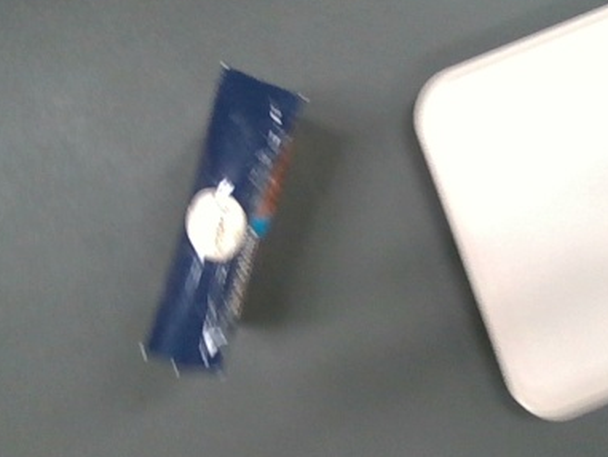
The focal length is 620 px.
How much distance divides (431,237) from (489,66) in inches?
4.31

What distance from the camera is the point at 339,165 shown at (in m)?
0.39

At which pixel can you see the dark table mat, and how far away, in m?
(5, 91), 0.387 m

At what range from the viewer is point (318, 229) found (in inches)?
15.79

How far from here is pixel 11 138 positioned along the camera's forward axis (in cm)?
39.2

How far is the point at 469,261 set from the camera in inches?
15.71

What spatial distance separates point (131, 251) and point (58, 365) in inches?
3.66

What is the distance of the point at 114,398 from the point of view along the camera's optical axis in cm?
41.3

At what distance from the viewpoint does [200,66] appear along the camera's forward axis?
0.38 meters

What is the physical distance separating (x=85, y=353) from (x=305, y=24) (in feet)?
0.83

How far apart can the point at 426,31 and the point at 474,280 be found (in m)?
0.16

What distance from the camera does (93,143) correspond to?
390 mm

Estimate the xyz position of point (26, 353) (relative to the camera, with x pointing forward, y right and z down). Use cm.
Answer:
(40.8, -18.3, 8.3)

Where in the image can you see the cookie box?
(224,227)

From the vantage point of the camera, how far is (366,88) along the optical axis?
0.39 m

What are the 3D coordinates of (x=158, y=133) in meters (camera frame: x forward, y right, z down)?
(0.386, -0.088, -0.057)
